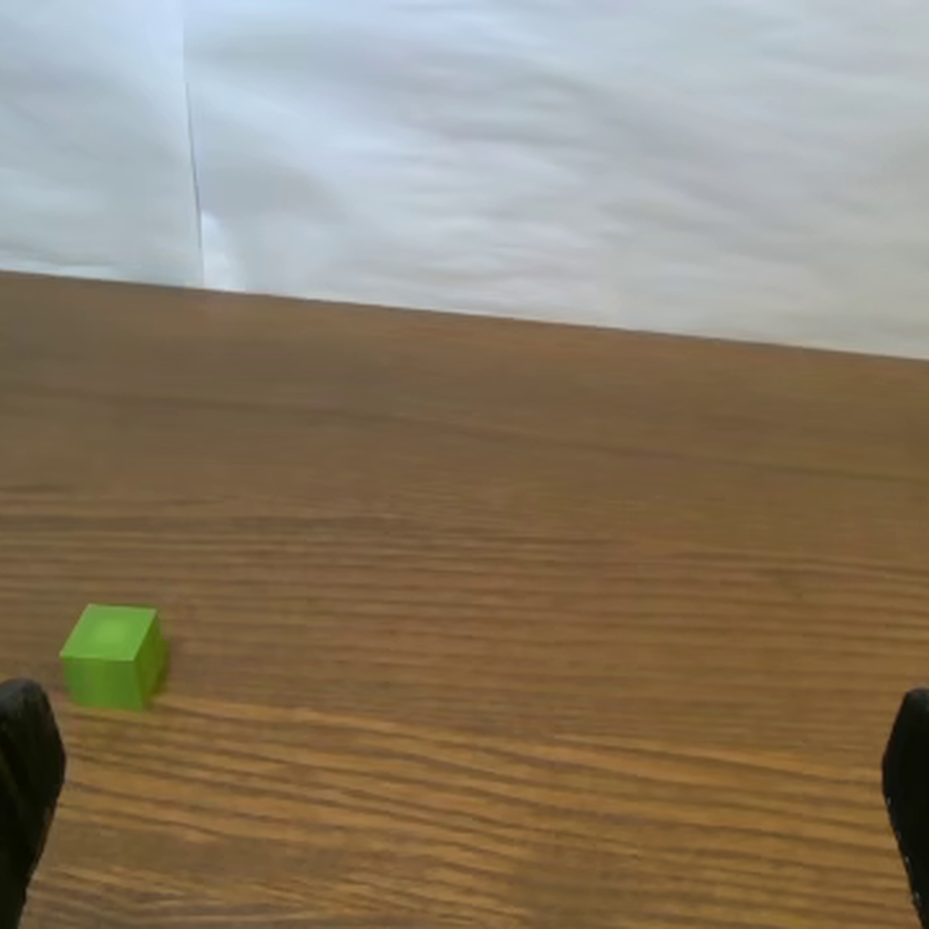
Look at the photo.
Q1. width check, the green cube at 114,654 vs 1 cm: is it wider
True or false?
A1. True.

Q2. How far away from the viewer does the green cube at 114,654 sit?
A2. Approximately 297 mm.

